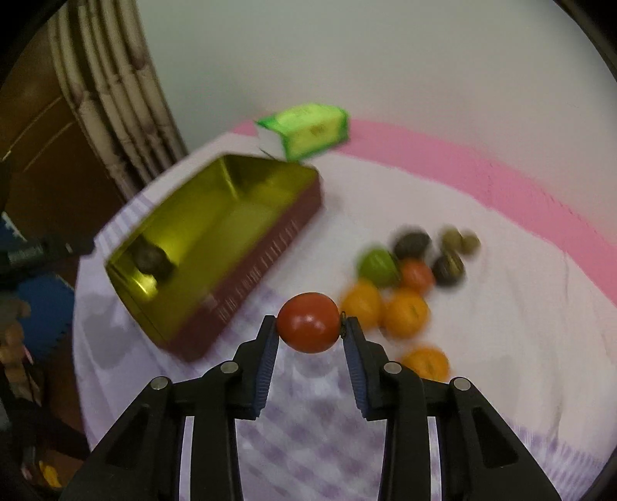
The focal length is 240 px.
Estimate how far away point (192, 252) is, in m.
0.267
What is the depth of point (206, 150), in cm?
45.6
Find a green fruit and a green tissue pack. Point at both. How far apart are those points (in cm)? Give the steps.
Green fruit: at (378, 266), depth ≈ 18.9 cm
Green tissue pack: at (292, 134), depth ≈ 31.6 cm
Difference in the image plane ≈ 20.8 cm
Depth difference = 31.6 - 18.9 = 12.7 cm
Total distance = √(difference in the image plane² + depth difference²) = √(20.8² + 12.7²) = 24.4 cm
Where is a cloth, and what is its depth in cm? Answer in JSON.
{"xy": [493, 327], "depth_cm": 16.6}
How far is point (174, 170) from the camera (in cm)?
42.2
